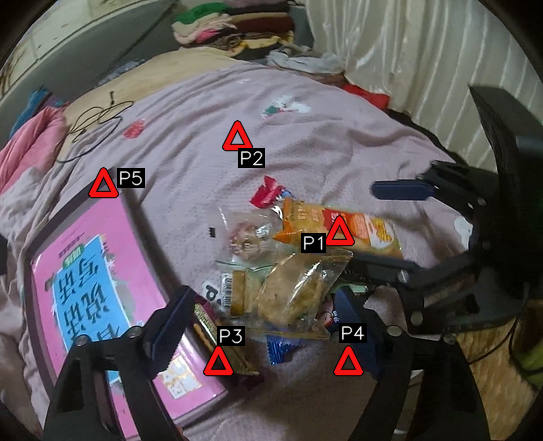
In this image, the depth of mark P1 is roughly 13.4 centimeters.
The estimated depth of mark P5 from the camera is 22.4 centimeters.
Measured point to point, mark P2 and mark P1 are 21.9 centimeters apart.
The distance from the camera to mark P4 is 14.1 centimeters.
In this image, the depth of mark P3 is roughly 12.6 centimeters.
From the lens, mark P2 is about 27.7 centimeters away.
